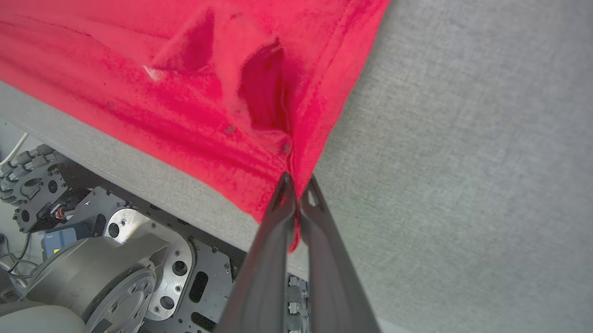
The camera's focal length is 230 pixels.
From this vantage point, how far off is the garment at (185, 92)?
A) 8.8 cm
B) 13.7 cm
B)
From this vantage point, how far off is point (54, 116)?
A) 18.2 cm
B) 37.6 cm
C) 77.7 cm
A)
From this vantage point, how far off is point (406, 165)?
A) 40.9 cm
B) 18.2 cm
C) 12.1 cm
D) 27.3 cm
C)
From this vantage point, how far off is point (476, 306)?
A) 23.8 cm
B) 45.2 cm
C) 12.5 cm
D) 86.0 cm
C)
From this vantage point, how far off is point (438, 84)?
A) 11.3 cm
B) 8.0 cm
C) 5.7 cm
A)
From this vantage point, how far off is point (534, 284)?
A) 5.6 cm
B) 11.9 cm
B)
